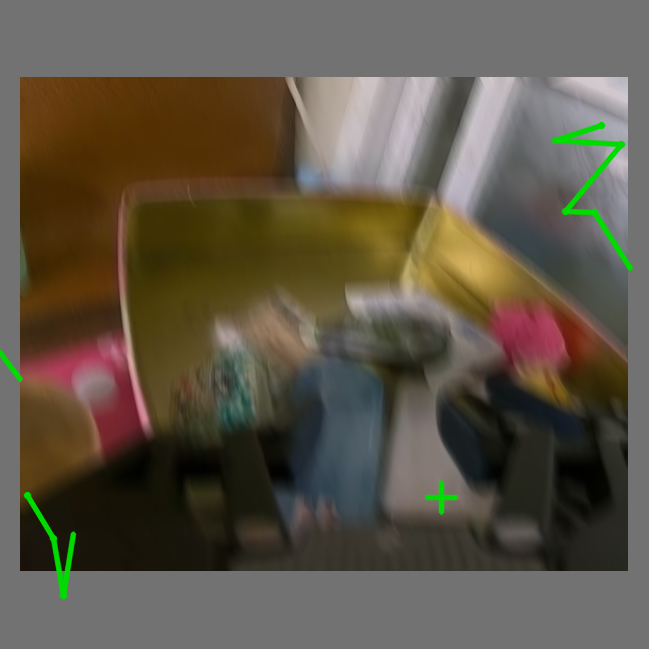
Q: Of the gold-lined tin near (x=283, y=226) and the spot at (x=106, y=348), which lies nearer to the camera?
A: The spot at (x=106, y=348).
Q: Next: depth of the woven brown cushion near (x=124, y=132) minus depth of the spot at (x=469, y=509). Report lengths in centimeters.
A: 13.0 cm.
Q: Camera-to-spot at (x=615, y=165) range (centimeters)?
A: 30.6 cm.
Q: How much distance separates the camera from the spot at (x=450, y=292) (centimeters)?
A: 39.8 cm.
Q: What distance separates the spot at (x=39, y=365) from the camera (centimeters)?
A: 23.6 cm.
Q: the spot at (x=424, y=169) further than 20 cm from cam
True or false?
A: True.
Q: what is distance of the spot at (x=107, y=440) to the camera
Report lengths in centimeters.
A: 21.3 cm.
